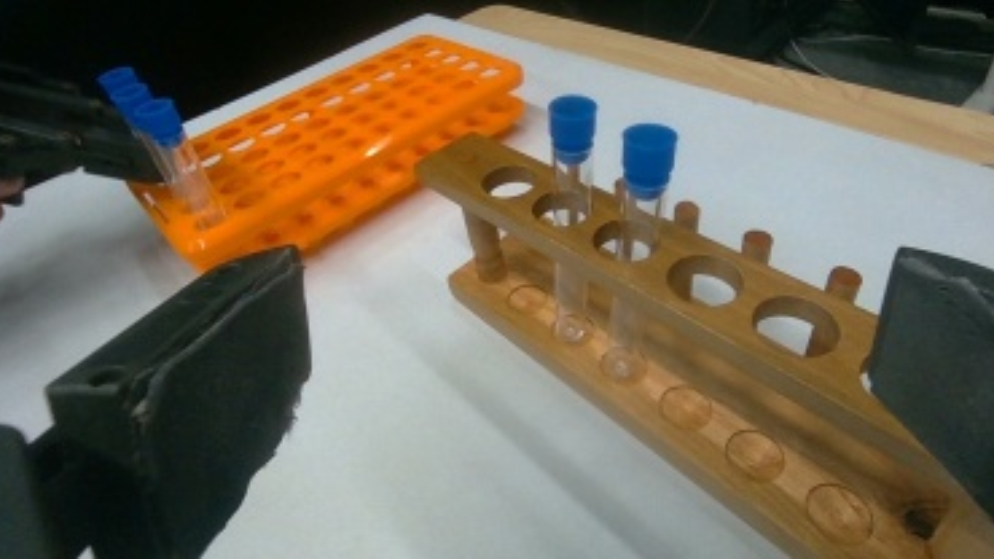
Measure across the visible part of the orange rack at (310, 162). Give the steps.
Real size ≈ 24.0 cm
Edges: (164, 234), (519, 67)
Size in the image = √((519 - 164)² + (234 - 67)²) = 392 px
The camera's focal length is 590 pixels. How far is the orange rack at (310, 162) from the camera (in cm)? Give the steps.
Distance = focal length × real size / size in the image = 590 × 24.0 / 392 = 36.1 cm
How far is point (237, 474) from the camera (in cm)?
6.9
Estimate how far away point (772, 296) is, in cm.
17.0
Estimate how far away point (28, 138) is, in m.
0.280
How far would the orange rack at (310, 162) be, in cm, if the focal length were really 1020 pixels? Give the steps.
Distance = focal length × real size / size in the image = 1020 × 24.0 / 392 = 62.4 cm
